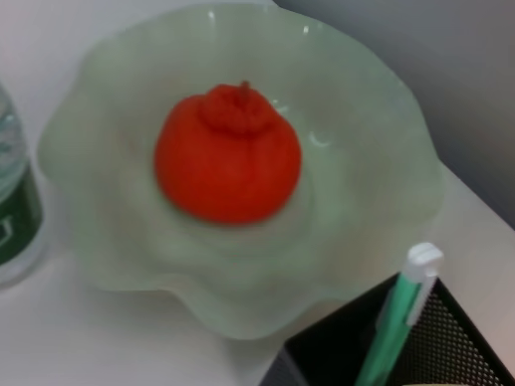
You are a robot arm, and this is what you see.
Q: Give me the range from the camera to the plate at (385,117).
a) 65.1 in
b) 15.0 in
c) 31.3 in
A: b
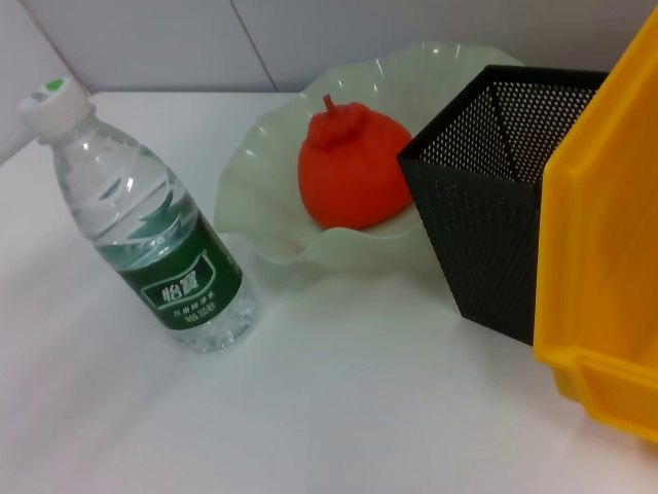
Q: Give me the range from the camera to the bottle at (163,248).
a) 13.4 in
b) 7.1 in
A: a
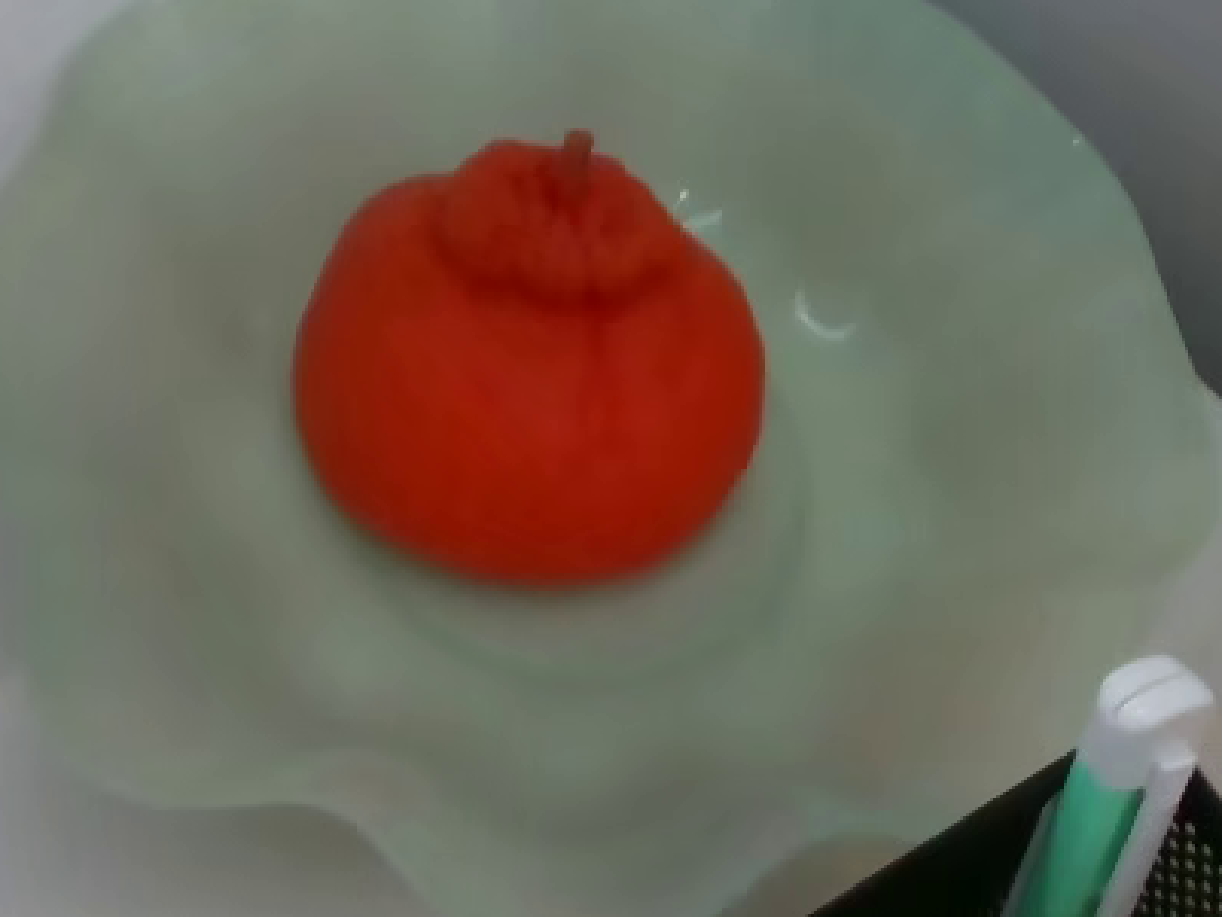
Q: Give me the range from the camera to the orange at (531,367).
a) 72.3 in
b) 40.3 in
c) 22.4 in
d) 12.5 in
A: d
